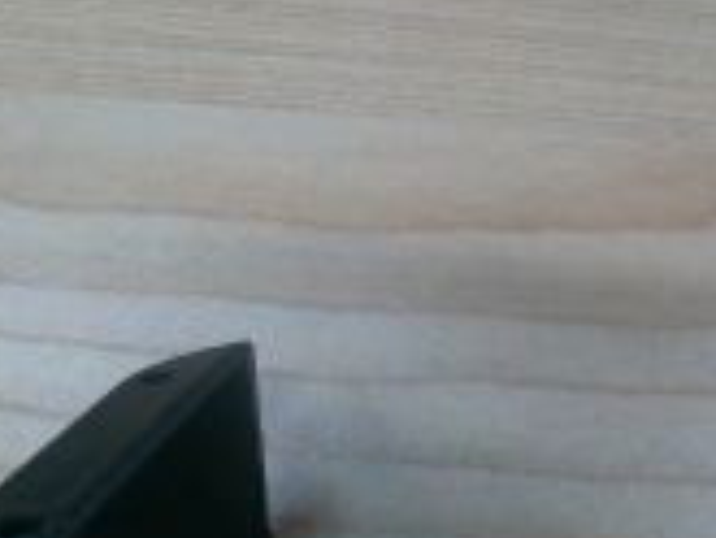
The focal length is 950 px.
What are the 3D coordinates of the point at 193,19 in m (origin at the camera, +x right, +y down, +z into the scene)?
(-0.023, -0.036, 0.150)

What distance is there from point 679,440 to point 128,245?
0.074m

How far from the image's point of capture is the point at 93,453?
0.229 ft

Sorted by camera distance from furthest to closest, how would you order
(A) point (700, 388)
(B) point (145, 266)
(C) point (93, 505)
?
1. (B) point (145, 266)
2. (A) point (700, 388)
3. (C) point (93, 505)

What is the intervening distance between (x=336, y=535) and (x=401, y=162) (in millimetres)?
51

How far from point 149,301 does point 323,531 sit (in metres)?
0.038

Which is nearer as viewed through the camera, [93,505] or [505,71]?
[93,505]

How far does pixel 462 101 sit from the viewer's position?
0.438 ft

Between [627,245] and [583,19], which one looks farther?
[583,19]

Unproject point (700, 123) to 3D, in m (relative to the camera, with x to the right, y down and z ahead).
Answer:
(0.047, -0.020, 0.125)

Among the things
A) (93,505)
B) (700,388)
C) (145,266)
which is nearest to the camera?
(93,505)

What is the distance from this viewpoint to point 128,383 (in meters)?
0.087

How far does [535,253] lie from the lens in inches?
4.67

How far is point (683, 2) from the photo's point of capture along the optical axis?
0.137m

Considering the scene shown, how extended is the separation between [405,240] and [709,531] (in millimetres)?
52

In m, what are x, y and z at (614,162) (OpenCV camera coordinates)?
(0.034, -0.014, 0.124)

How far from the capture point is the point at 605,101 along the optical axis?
12.9 centimetres

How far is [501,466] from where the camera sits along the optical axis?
105mm

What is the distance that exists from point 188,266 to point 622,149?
0.192 feet

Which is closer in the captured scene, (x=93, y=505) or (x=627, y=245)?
(x=93, y=505)

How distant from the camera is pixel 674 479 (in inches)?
3.94

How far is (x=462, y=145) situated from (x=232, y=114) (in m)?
0.033

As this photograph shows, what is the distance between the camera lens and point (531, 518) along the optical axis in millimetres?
101
